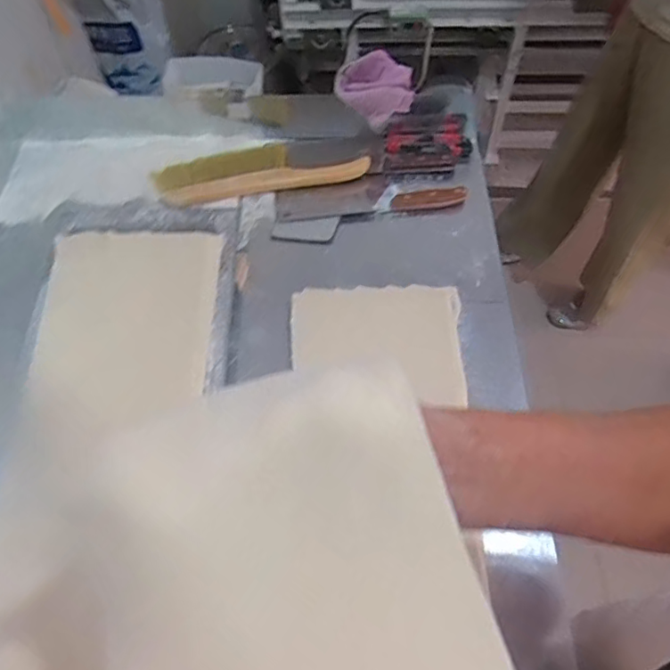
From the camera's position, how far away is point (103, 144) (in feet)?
3.32

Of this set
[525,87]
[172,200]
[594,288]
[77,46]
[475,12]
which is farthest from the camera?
[525,87]

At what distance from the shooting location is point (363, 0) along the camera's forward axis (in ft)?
5.14

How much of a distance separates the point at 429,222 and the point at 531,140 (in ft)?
4.99

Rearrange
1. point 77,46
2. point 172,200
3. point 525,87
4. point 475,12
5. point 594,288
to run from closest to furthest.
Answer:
point 172,200, point 77,46, point 475,12, point 594,288, point 525,87

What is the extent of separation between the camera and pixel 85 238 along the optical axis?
821 millimetres

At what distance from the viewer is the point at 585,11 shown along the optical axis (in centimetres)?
162.3

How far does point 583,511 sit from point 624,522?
0.082 ft

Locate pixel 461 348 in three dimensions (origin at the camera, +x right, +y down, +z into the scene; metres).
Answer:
(0.173, 0.019, 0.773)

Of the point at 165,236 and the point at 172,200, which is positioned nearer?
the point at 165,236

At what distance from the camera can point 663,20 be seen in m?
1.05

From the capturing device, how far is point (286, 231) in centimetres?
89.9

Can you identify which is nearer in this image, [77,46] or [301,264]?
[301,264]

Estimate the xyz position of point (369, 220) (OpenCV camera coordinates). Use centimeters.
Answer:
(5.5, -18.5, 91.1)

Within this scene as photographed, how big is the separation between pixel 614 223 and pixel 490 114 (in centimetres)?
73.4

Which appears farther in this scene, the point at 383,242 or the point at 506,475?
the point at 383,242

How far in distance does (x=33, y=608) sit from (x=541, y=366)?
1827 mm

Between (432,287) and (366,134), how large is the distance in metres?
0.36

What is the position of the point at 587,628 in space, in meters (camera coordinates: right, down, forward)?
(0.287, 0.333, 0.639)

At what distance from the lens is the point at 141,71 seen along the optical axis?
6.291 ft

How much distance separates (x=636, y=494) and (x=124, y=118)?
982mm

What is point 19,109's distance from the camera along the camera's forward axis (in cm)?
96.6

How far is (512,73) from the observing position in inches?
79.66
